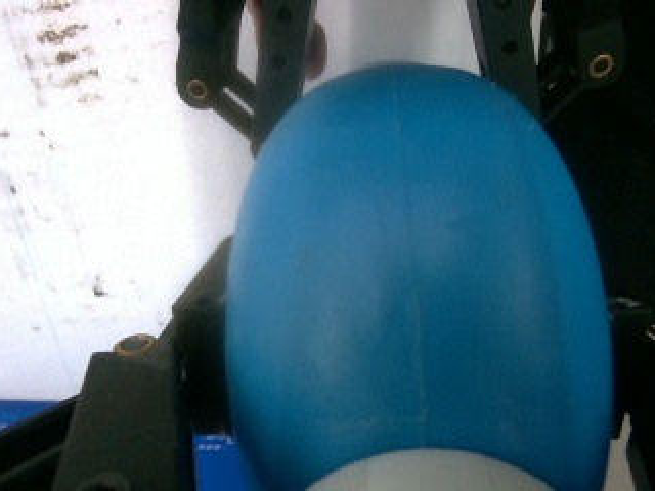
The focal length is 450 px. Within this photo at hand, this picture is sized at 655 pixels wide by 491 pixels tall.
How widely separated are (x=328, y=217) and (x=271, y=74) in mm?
38

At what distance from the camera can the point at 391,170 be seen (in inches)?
2.60

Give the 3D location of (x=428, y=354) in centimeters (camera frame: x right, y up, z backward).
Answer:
(1.4, -1.5, -6.2)

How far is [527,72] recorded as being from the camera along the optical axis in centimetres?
8.7

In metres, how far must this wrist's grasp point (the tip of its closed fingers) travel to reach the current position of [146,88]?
0.19

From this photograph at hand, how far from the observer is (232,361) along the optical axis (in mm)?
73

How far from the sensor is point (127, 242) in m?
0.27

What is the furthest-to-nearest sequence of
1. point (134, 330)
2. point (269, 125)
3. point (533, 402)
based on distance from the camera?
point (134, 330) > point (269, 125) > point (533, 402)

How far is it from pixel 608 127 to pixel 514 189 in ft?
1.00

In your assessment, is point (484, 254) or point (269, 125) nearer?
point (484, 254)

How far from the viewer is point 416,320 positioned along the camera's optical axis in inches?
2.45

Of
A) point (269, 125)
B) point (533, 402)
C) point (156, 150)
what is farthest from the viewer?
point (156, 150)

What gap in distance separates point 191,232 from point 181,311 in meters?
0.19

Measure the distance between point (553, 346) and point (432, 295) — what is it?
0.060 ft

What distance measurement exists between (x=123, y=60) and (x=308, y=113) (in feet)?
0.66

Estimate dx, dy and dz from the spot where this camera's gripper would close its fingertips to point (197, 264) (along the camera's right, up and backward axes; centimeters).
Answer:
(-9.2, -0.4, -15.6)

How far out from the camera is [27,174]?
0.864 feet

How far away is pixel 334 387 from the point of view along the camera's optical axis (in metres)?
0.06

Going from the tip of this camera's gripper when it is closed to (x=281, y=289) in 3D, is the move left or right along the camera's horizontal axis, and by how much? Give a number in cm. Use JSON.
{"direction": "left", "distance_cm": 2.1}

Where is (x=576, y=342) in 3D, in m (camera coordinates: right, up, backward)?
(0.036, -0.014, -0.062)

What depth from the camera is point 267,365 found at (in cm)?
6.7

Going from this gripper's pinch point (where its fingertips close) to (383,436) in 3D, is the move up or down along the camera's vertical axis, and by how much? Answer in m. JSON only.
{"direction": "down", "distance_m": 0.019}

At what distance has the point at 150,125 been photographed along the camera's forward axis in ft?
0.80

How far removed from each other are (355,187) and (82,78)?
0.23 m

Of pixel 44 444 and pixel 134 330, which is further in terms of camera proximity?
pixel 134 330

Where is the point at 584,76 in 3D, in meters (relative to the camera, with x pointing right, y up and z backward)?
(0.057, 0.037, -0.095)
